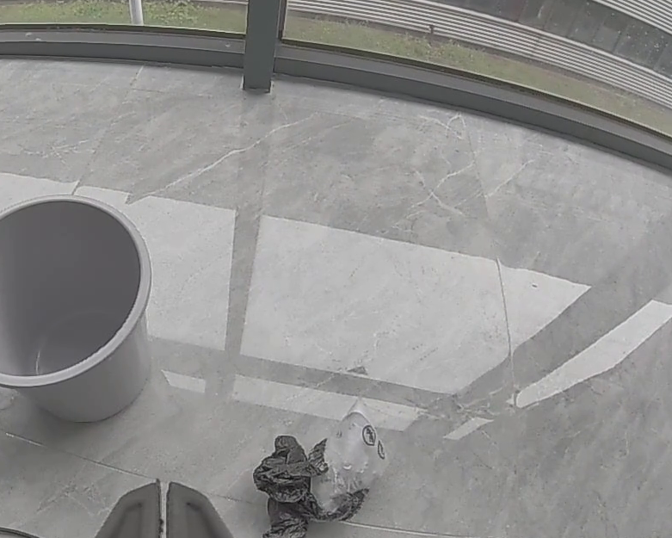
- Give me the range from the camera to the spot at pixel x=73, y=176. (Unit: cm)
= 73.7
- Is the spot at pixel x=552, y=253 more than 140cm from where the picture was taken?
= No
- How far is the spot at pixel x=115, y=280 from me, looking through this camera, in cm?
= 50.0
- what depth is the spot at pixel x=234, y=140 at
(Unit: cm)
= 87.9
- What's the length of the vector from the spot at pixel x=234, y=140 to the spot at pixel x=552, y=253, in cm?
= 67.5
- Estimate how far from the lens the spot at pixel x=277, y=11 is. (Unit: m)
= 0.843
